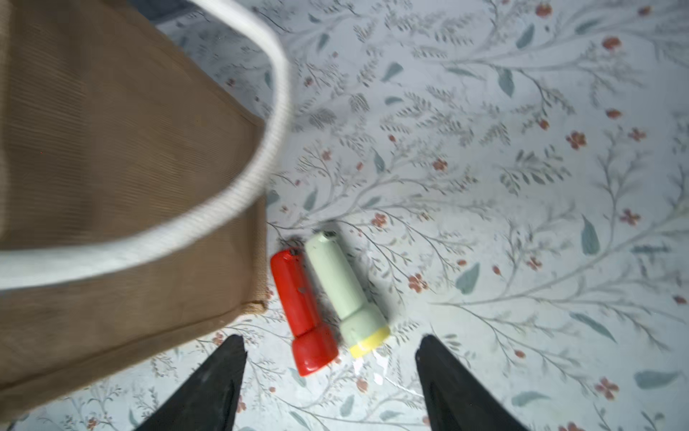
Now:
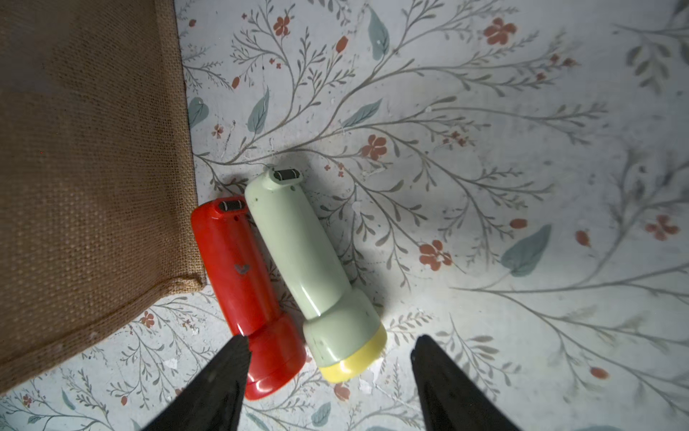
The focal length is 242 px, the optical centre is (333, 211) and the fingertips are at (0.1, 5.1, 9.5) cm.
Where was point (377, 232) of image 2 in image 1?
[382, 270]
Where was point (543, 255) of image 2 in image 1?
[477, 281]
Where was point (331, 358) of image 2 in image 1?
[358, 339]
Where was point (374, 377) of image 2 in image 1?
[384, 370]
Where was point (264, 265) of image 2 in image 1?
[313, 290]
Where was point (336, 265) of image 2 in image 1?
[359, 287]
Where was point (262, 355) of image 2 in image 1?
[310, 345]
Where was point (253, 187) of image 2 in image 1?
[312, 240]
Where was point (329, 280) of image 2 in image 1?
[356, 294]
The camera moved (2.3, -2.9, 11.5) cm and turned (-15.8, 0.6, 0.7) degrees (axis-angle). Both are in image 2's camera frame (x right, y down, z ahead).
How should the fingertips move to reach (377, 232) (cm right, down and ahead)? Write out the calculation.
In image 1: (382, 270)
Lens distortion: small, but non-square pixels can throw off triangulation
Depth by eye ≈ 16.3 cm
Right of the camera = (x − centre x) × depth / focal length = (377 − 333) × 16.3 / 242 = 3.0 cm
Down from the camera = (y − centre y) × depth / focal length = (232 − 211) × 16.3 / 242 = 1.4 cm
Offset = (right, down, depth) − fingertips = (3.0, 1.4, 16.3) − (0.1, 5.1, 9.5) = (2.9, -3.7, 6.8) cm
Is that point where the fingertips would close? no
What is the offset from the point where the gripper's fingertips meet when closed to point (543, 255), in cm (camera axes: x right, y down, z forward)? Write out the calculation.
In image 1: (477, 281)
Lens distortion: small
Corrected for the turn = (477, 281) rotated by (15.8, -0.6, -0.7) degrees = (469, 211)
Disparity in x = 469 − 543 = -74 px
Pixels from centre = 469 − 333 = 136 px
Depth = (focal length × move right − pixels from centre × move ahead) / disparity = (242 × 2.3 − 136 × 11.5) / (-74) = (556.6 − 1564) / (-74) = -1007.4 / (-74) = 13.6 cm
Right of the camera ≈ 11.9 cm
Down from the camera ≈ 2.3 cm
Offset = (right, down, depth) − fingertips = (11.9, 2.3, 13.6) − (0.1, 5.1, 9.5) = (11.8, -2.8, 4.1) cm
Is that point where the fingertips would close? no
